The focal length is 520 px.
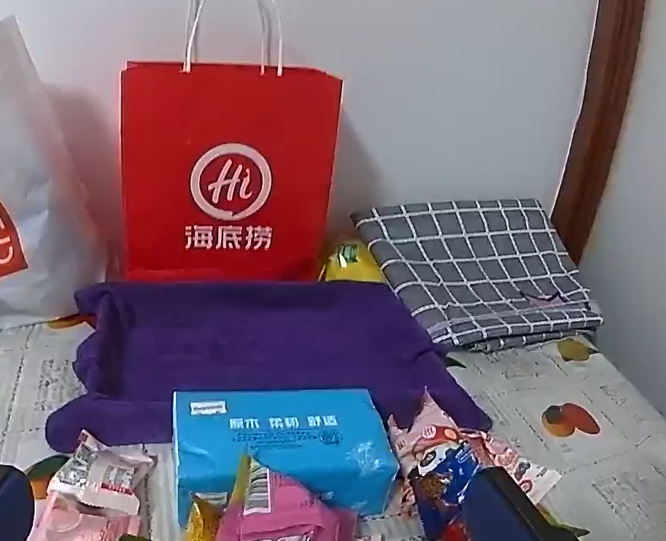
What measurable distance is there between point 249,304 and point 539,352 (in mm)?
368

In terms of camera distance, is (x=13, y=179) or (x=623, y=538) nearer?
(x=623, y=538)

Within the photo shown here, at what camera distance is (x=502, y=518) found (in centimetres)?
9.0

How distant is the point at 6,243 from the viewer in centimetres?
44.0

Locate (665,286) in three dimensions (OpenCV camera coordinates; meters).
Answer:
(0.509, 0.010, 0.670)

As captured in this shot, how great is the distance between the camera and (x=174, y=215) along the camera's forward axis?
52.9 cm

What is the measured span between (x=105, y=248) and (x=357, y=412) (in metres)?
0.352

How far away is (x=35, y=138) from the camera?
0.414m

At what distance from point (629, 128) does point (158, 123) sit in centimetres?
69.5

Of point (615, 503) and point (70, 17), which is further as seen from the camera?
point (70, 17)

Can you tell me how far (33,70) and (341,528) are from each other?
48.9 centimetres

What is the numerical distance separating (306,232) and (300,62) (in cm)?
21.2

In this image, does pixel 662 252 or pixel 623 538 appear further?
pixel 662 252

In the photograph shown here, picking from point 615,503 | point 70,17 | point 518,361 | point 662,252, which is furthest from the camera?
point 662,252

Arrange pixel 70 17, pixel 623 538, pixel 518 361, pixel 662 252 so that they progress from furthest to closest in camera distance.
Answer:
pixel 662 252 → pixel 518 361 → pixel 70 17 → pixel 623 538

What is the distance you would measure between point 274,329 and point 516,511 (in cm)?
48.7

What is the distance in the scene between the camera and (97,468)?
1.055 feet

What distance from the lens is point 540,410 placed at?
510mm

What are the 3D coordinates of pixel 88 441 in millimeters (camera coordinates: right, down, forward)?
(-191, 134, 360)

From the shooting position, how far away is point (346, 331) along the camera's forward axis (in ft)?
1.901

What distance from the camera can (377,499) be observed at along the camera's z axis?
1.162 ft

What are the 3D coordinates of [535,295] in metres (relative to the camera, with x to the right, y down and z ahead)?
(0.287, 0.029, 0.691)

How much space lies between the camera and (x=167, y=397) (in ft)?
1.430
